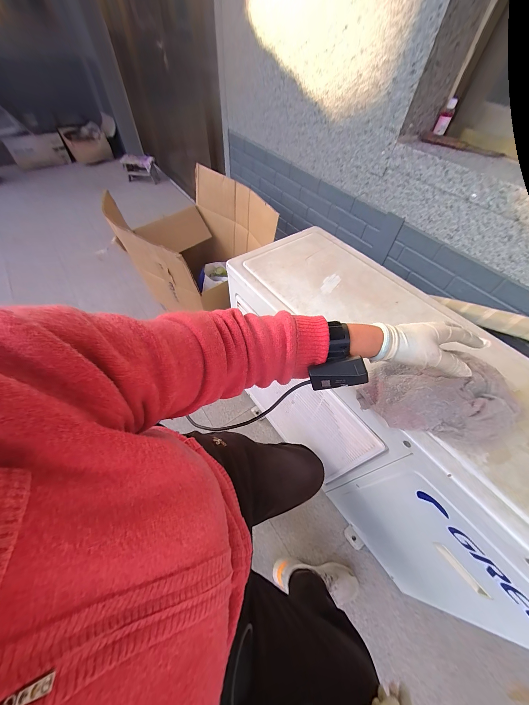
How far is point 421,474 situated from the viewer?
1.383 feet

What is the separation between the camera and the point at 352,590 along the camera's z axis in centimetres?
77.7

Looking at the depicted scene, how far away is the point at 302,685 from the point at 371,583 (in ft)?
2.235

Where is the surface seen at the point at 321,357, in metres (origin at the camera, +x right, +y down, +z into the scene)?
(0.072, 0.006, 0.317)

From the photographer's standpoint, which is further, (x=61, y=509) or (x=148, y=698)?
(x=148, y=698)

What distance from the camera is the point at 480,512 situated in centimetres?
36.3

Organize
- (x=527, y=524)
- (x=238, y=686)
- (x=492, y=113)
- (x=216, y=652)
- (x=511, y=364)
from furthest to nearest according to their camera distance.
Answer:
(x=492, y=113)
(x=511, y=364)
(x=527, y=524)
(x=238, y=686)
(x=216, y=652)

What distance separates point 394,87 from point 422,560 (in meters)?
1.154

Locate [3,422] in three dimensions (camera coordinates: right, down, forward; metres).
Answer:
(-0.126, 0.034, 0.120)

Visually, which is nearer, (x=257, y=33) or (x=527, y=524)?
(x=527, y=524)

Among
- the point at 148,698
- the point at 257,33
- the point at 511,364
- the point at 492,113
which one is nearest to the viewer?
the point at 148,698

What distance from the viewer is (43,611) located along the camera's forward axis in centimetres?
12.9

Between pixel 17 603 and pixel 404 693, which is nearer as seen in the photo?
pixel 17 603

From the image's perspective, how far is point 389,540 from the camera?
688 millimetres

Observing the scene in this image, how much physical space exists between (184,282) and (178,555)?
0.734 m

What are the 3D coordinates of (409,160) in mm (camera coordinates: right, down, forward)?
(383, -507, 650)

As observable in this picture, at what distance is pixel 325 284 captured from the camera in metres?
0.608

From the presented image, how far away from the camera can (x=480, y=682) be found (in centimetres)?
73.2

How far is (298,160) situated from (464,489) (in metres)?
1.116

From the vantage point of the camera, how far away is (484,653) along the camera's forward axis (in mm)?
761

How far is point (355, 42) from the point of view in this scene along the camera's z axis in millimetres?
630

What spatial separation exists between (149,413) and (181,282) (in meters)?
0.670
